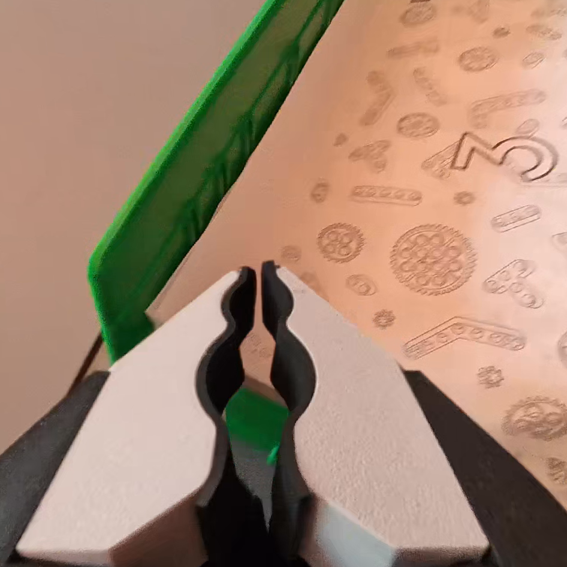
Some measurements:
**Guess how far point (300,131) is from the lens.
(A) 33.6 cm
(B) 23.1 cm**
(B)

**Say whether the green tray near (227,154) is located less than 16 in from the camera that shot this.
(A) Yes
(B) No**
(A)

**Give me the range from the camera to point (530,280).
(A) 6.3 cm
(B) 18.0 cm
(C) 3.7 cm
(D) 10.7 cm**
(B)

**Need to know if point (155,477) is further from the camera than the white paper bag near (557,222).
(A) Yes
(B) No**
(B)

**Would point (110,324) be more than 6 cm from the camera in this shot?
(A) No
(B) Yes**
(B)

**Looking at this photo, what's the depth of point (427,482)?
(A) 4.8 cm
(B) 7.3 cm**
(B)

